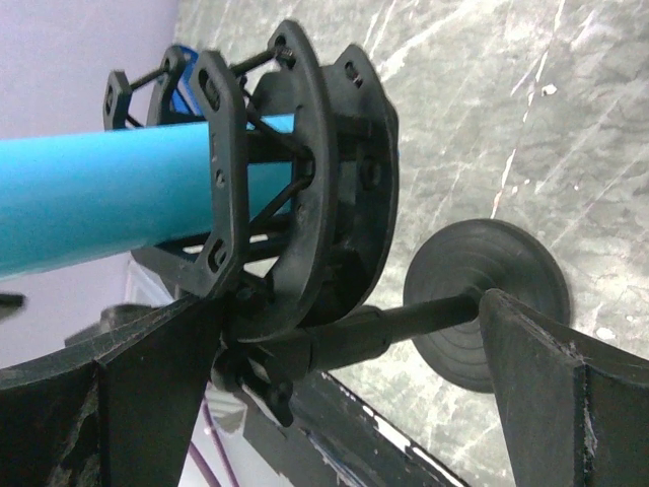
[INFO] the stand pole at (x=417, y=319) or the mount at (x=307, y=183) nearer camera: The mount.
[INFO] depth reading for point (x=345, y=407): 36.8 cm.
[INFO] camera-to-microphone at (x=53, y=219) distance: 10.3 cm.
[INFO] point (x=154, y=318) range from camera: 11.7 cm.
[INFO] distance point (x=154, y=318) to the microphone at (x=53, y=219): 3.2 cm.
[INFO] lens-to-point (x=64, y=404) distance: 7.6 cm.
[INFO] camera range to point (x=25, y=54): 52.8 cm.
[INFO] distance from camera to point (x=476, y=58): 27.8 cm.
